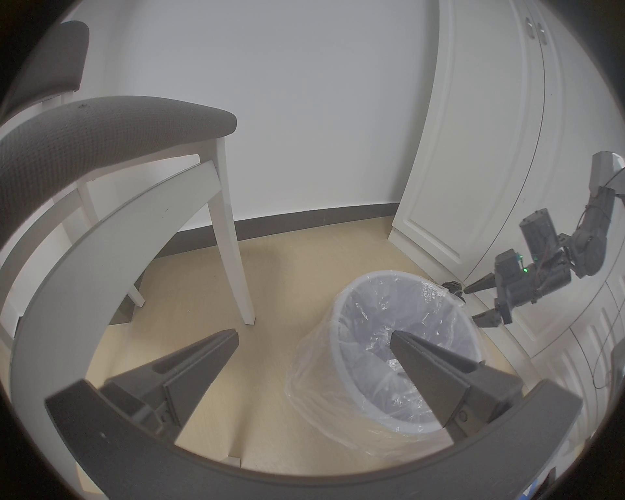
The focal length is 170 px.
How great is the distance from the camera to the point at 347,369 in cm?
15.1

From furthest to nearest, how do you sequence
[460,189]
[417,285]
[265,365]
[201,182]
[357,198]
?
[357,198] → [460,189] → [265,365] → [417,285] → [201,182]

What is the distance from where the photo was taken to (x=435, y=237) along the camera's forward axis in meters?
0.561

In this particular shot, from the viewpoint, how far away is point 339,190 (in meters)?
0.750

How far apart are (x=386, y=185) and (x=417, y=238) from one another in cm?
39.0

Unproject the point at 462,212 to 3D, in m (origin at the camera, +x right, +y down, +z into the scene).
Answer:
(0.509, -0.130, 0.445)

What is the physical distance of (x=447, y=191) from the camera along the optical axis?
47.6 cm

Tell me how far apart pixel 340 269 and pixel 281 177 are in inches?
16.07

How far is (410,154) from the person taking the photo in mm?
788

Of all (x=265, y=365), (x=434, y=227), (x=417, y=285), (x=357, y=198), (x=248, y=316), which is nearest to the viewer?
(x=417, y=285)

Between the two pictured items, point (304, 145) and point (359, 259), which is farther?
point (359, 259)

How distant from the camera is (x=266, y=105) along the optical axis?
1.365 feet

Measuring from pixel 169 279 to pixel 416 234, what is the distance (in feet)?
3.133

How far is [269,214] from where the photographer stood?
0.664 m

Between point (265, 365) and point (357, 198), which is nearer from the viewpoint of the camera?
point (265, 365)

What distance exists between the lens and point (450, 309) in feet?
0.743

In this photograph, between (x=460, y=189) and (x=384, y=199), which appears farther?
(x=384, y=199)

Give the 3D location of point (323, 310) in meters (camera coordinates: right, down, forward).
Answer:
(0.032, 0.173, 0.467)

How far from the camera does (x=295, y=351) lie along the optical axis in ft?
1.195

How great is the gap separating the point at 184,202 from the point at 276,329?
377mm

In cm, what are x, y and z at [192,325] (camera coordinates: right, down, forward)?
(-31.9, 20.0, 36.7)

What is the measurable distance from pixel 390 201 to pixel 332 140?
0.566 metres

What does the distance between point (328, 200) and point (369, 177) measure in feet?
0.825
